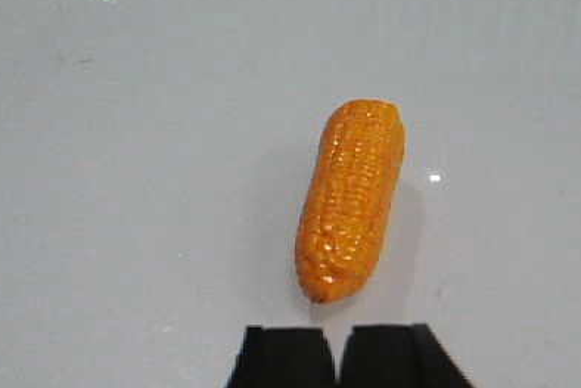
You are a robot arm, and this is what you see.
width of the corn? 38 millimetres
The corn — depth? 318 millimetres
